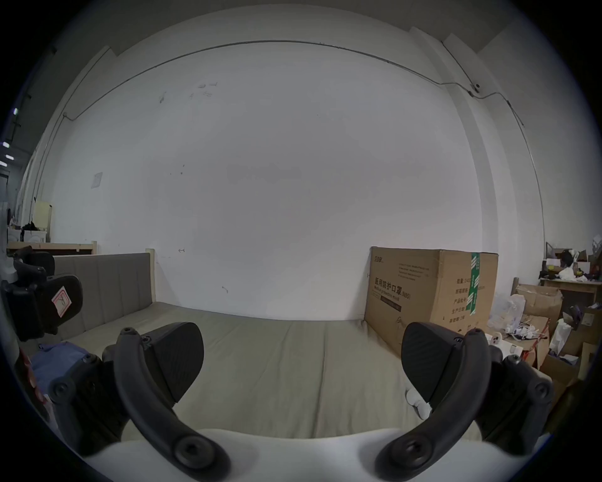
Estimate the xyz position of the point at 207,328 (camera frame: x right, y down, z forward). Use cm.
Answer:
(-49.1, 46.1, 78.4)

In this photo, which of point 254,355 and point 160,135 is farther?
point 160,135

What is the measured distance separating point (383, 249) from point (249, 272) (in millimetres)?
818

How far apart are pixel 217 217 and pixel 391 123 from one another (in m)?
1.521

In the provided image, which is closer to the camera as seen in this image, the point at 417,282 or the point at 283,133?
the point at 417,282

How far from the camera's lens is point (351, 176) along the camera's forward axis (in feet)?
3.647

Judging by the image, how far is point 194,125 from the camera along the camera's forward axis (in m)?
1.042

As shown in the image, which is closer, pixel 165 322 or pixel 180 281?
pixel 165 322

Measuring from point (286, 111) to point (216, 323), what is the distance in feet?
4.874

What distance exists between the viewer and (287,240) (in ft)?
3.538

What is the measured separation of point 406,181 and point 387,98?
2.720 ft

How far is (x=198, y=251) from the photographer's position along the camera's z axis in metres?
1.037

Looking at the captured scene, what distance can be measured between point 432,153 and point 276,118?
1.336 meters

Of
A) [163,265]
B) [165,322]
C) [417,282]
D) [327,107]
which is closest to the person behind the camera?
[417,282]

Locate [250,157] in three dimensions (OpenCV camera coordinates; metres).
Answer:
(-0.336, -0.559, 1.070)

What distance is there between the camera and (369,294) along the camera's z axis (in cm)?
107.0

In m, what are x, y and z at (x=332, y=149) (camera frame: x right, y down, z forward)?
(0.217, -0.631, 1.106)

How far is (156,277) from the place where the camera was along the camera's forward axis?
39.56 inches

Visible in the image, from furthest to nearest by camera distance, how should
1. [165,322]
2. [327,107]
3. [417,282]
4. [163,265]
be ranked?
[327,107]
[163,265]
[165,322]
[417,282]

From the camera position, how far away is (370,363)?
590 mm

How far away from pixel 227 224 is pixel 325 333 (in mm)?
867

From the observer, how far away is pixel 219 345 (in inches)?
25.72

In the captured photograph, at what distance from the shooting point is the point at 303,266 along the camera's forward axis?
108.3 centimetres
